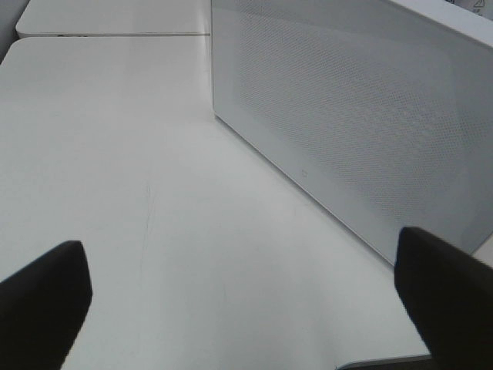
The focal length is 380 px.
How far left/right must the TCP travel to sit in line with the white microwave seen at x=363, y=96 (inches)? Estimate: 4.2 in right.
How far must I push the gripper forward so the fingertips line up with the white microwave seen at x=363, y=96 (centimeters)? Estimated 22.6 cm.
